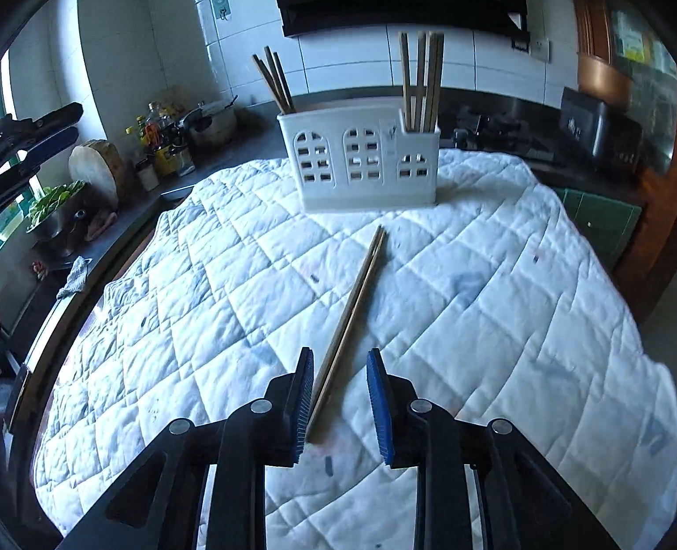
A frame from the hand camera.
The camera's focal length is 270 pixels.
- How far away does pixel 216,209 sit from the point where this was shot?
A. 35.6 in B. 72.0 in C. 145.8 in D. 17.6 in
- D
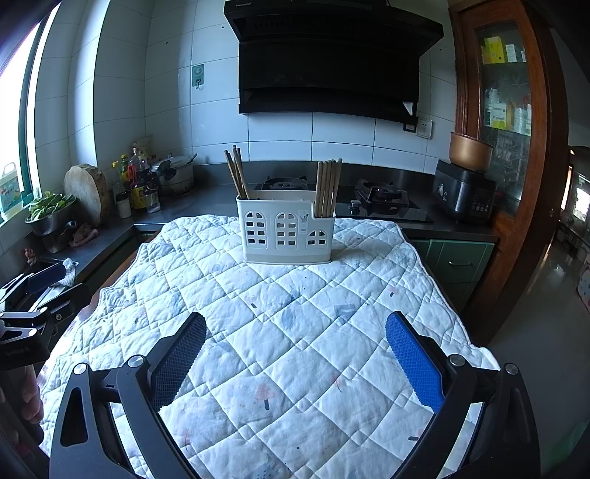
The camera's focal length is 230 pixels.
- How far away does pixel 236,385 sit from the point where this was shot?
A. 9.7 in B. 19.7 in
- A
